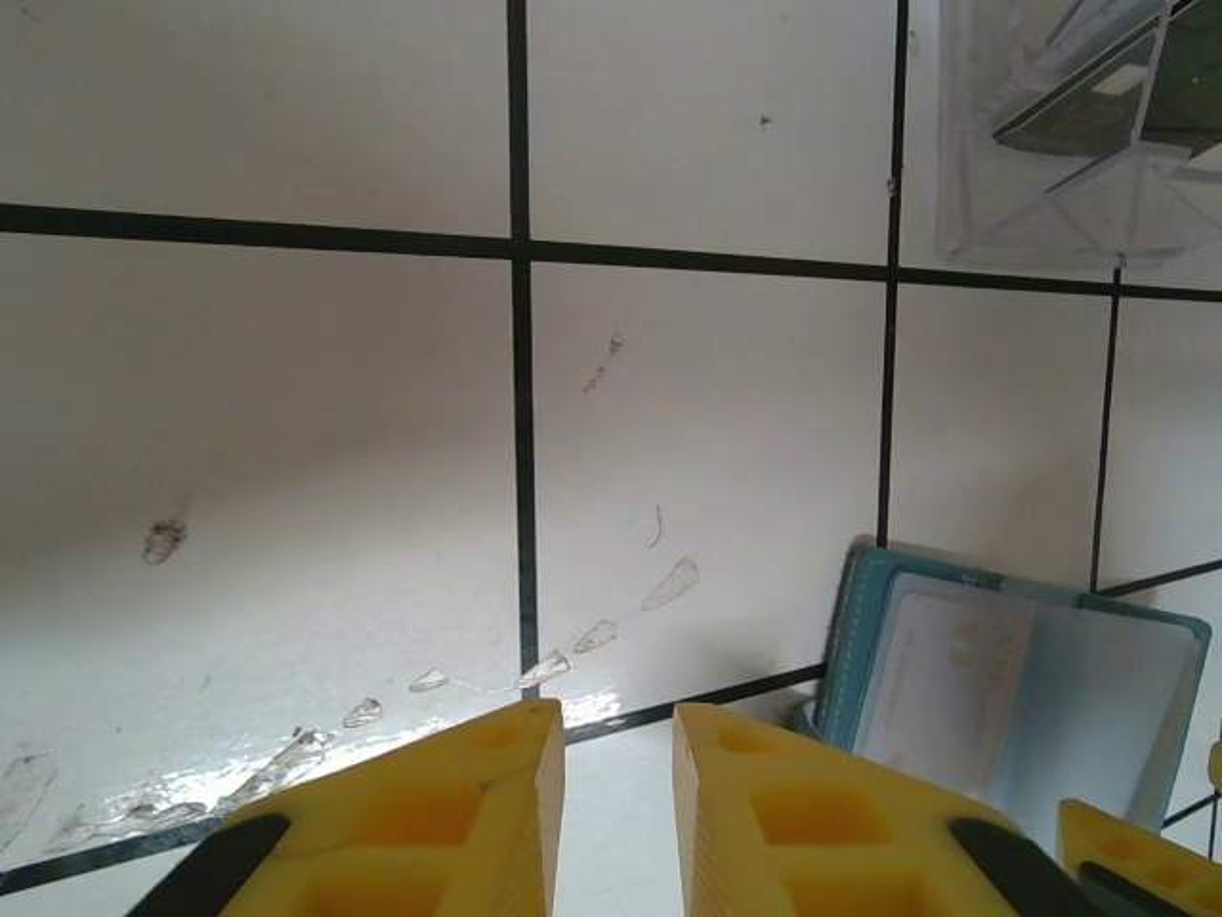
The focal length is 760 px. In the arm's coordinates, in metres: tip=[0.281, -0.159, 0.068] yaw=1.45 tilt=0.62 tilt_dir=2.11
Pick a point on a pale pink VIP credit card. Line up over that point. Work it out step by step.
Pale pink VIP credit card: pixel (940, 702)
Where the gripper would land: (462, 613)
Gap right in the picture ≈ 0.133 m
Gap up in the picture ≈ -0.042 m
Picture right, in the arm's axes = (cos(yaw), sin(yaw)) = (cos(1.45), sin(1.45)) = (0.121, 0.993)
Picture up, in the arm's axes = (-sin(yaw), cos(yaw)) = (-0.993, 0.121)
Move = gap right * picture right + gap up * picture up = 0.133 * (0.121, 0.993) + (-0.042) * (-0.993, 0.121) = (0.058, 0.127) m
New position = tip + move = (0.281, -0.159) + (0.058, 0.127) = (0.339, -0.032) m
Length of the move = sqrt(0.058^2 + 0.127^2) = 0.140 m
Lined up before the move (within 0.02 m)? 0.140 >= 0.02, so no
